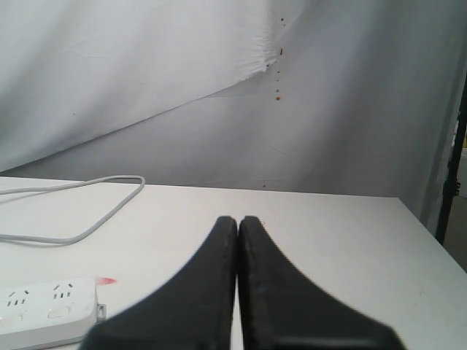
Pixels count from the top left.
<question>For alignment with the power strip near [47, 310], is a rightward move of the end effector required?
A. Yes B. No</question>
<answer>B</answer>
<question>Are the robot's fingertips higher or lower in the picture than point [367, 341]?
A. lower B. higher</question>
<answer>B</answer>
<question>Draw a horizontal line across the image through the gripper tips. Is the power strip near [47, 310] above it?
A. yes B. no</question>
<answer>B</answer>
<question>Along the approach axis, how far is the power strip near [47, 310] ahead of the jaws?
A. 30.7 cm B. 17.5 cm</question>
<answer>B</answer>
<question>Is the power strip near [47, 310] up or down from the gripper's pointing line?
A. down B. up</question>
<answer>A</answer>
